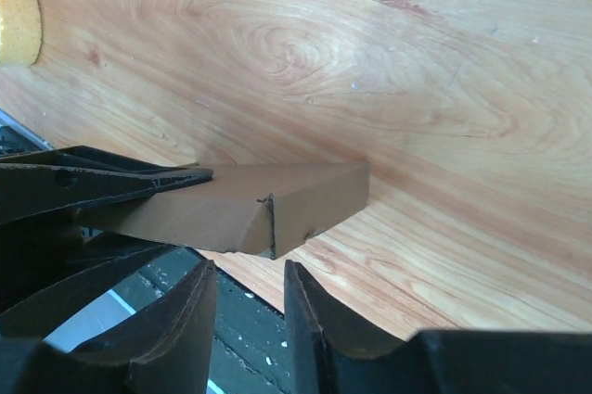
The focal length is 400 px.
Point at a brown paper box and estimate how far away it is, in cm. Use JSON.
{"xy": [265, 206], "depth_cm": 14.9}
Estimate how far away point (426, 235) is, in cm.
19.8
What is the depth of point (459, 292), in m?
0.197
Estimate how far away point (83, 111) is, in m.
0.372
